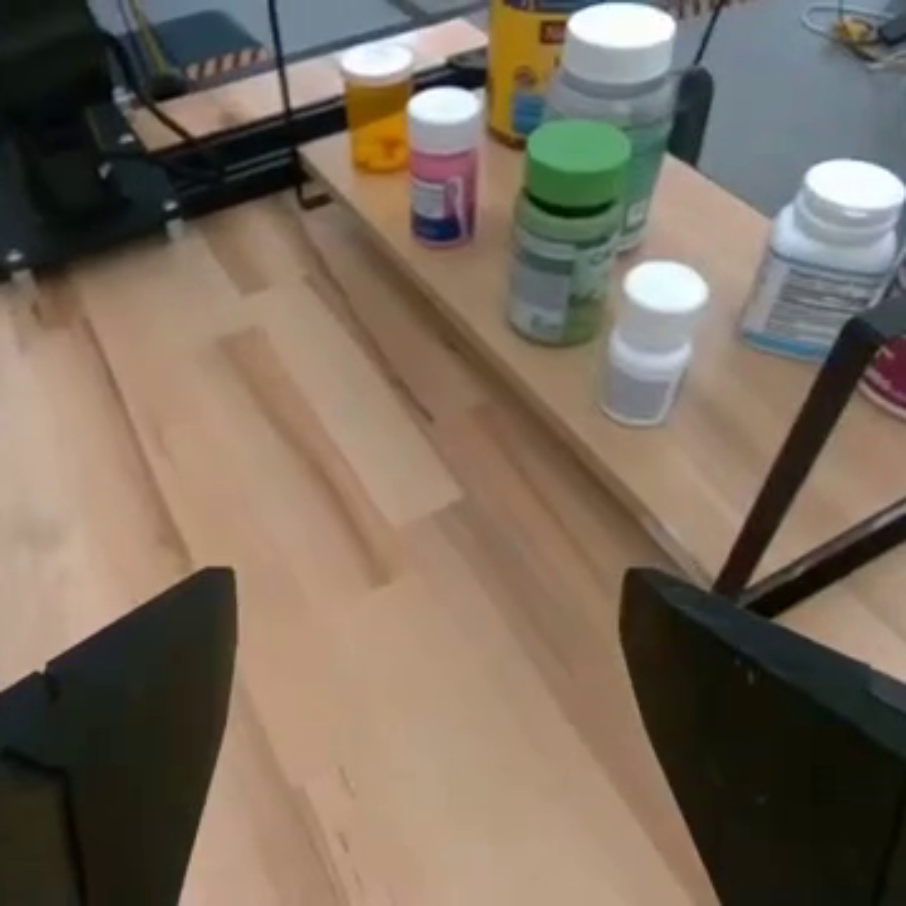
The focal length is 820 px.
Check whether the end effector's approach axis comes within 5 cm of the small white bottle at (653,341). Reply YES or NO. NO
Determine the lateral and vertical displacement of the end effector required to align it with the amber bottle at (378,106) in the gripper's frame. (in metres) 0.001 left / 0.082 up
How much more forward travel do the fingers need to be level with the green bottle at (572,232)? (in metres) 0.276
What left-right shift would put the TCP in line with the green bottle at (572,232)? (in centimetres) 8.2 right
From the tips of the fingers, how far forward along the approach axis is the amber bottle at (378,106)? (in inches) 17.3
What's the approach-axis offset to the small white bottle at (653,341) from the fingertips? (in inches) 9.3
